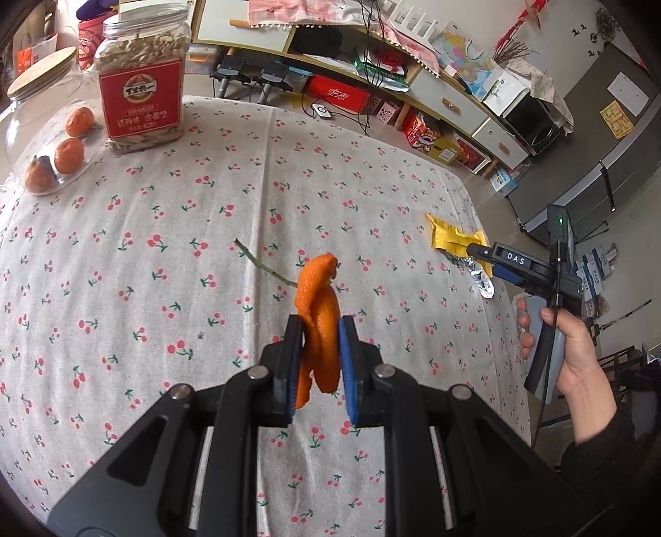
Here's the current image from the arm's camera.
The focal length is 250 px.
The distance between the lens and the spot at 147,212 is 7.1 inches.
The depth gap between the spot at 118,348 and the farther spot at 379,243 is 5.4 inches.
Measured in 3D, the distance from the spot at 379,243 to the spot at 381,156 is 6.3 inches.
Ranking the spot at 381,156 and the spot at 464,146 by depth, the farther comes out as the spot at 464,146.
